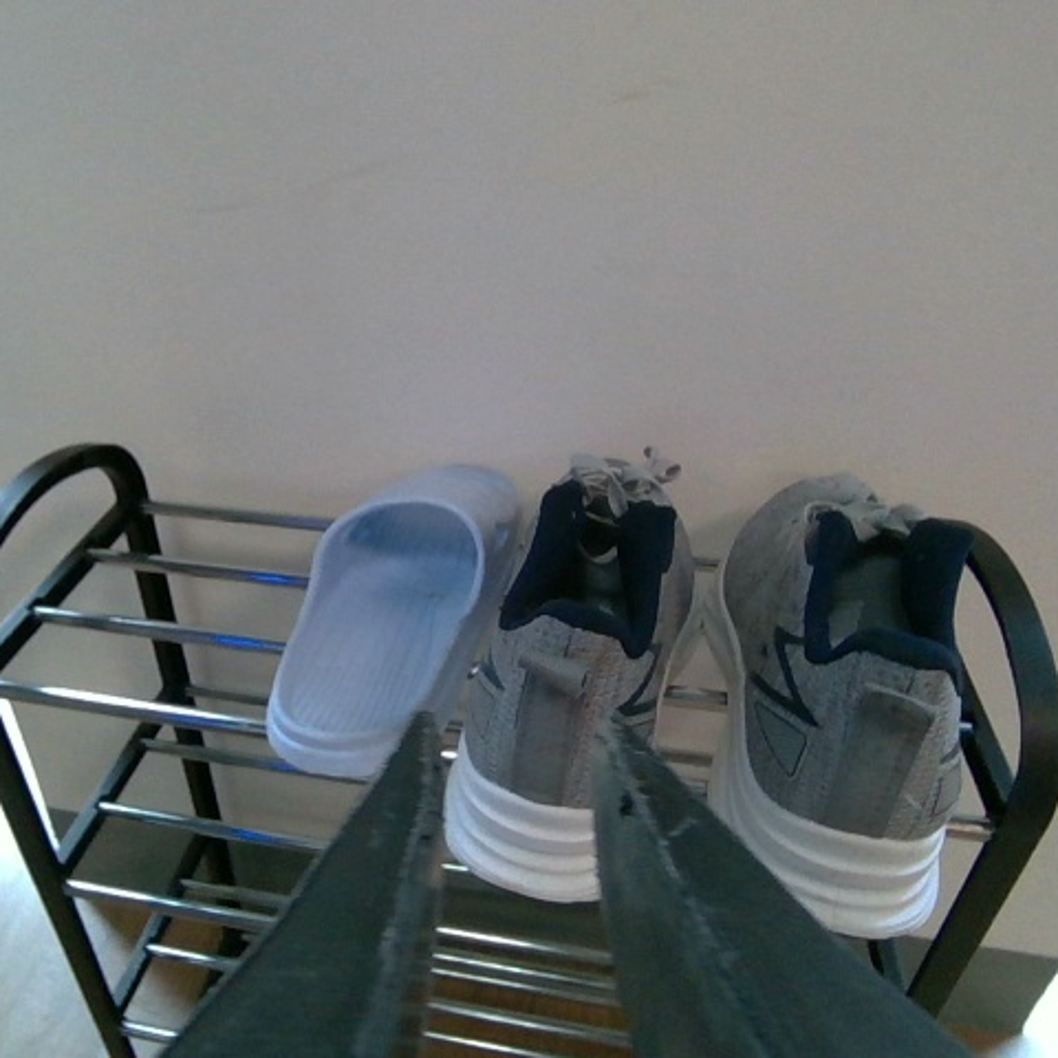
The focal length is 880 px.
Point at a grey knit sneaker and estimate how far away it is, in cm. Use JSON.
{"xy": [594, 611], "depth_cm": 28.2}
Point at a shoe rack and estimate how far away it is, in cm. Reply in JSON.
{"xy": [228, 882], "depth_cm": 76.0}
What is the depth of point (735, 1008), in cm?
6.4
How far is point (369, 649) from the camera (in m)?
0.417
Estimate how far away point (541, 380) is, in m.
0.513
